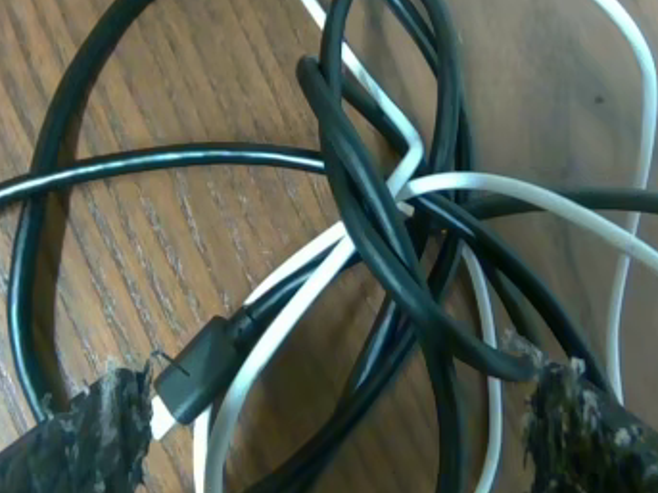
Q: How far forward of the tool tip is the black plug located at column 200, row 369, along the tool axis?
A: Approximately 29 mm.
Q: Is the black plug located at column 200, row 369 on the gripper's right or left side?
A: Left.
